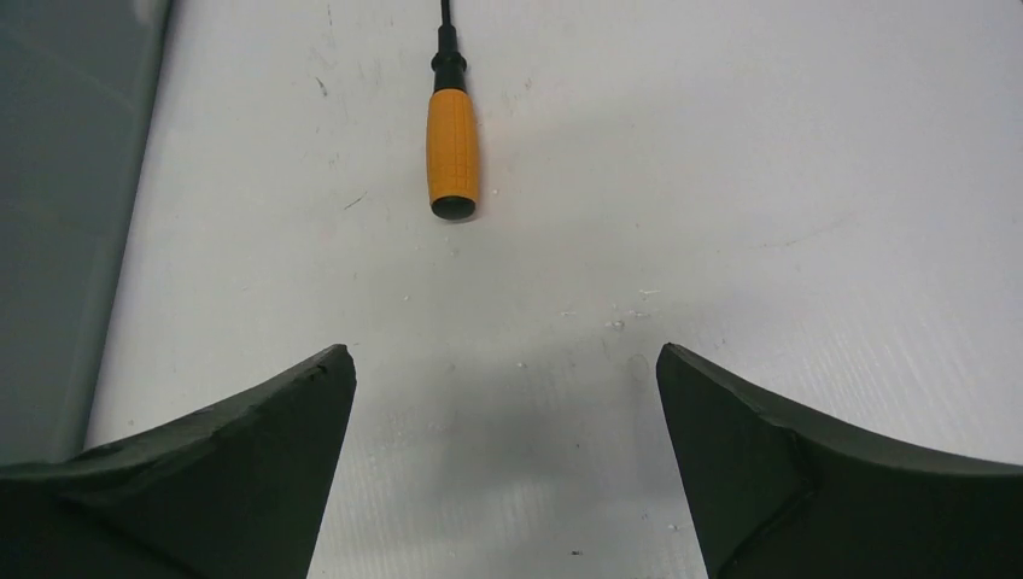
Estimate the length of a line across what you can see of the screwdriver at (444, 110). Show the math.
Real size ~ 1.8 cm
Edge pixels: (428, 110), (472, 110)
Size in pixels = 472 - 428 = 44 px
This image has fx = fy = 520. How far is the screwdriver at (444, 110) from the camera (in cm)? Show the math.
Distance = focal length * real size / size in pixels = 520 * 1.8 / 44 = 21.3 cm
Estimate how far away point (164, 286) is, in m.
0.246
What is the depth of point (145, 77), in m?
0.269
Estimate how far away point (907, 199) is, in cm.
19.1
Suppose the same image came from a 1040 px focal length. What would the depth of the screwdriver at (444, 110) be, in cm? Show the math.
Distance = focal length * real size / size in pixels = 1040 * 1.8 / 44 = 42.5 cm
